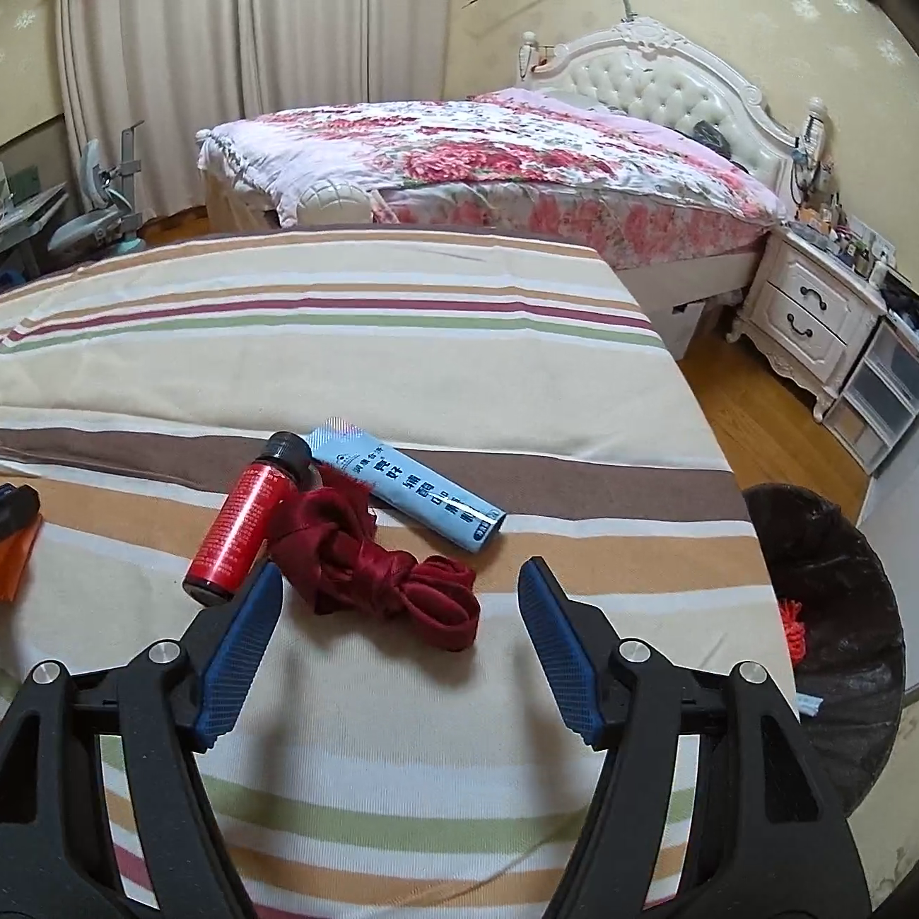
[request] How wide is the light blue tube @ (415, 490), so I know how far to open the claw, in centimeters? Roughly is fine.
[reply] 2
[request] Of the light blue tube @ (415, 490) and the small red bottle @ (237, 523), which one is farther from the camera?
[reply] light blue tube
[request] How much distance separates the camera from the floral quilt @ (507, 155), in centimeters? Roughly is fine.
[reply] 59
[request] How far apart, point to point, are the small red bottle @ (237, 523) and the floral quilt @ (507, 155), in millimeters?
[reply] 735
